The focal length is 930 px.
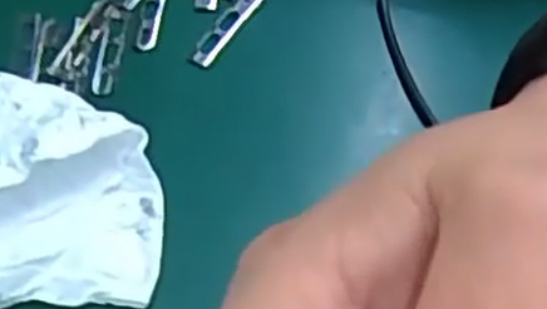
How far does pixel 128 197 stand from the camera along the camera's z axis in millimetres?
329

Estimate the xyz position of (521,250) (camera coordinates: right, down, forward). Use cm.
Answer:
(3.5, 1.4, 13.1)

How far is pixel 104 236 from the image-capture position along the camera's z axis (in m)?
0.320

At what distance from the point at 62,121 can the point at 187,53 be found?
6.8 cm

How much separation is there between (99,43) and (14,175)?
3.21 inches

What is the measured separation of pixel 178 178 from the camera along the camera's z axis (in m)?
0.333

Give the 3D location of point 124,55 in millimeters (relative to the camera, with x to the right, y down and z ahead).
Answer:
(-59, -39, 371)

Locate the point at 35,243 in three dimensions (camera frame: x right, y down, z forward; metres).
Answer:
(-0.081, 0.030, 0.315)

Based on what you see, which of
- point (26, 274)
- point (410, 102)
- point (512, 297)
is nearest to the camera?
point (512, 297)

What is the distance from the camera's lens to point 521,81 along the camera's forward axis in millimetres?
210

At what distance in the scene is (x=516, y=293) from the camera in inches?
5.09

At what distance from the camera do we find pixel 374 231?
0.149 m

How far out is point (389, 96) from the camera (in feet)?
1.182

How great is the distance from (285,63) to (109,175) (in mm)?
86

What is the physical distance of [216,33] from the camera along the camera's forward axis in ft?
1.234

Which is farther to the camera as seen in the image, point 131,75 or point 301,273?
point 131,75

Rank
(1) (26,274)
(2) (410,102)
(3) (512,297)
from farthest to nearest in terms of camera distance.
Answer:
1. (2) (410,102)
2. (1) (26,274)
3. (3) (512,297)

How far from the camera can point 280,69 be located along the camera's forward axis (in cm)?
37.1

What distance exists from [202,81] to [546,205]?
0.244 meters

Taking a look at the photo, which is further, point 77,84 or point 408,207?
point 77,84

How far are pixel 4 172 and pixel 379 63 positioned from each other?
5.89 inches

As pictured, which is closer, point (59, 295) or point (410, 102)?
point (59, 295)
